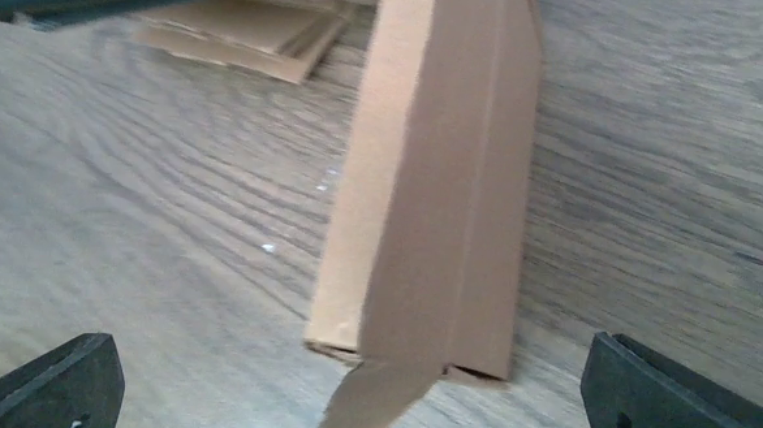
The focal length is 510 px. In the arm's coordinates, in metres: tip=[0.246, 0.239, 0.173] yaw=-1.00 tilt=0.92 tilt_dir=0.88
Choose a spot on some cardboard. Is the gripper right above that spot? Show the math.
Cardboard: at (419, 276)
Where the gripper would land: (418, 379)
Offset right in the picture ~ 0.004 m
Offset up in the picture ~ 0.026 m
Picture right, in the arm's axes = (cos(yaw), sin(yaw)) = (cos(-1.00), sin(-1.00)) = (0.540, -0.841)
Picture up, in the arm's axes = (-sin(yaw), cos(yaw)) = (0.841, 0.540)
Move = offset right * picture right + offset up * picture up = 0.004 * (0.540, -0.841) + 0.026 * (0.841, 0.540) = (0.024, 0.011) m
Target = tip + move = (0.246, 0.239) + (0.024, 0.011) = (0.270, 0.250) m
Distance to move = sqrt(0.024**2 + 0.011**2) = 0.026 m
Lined up (within 0.02 m)? 0.026 >= 0.02, so no
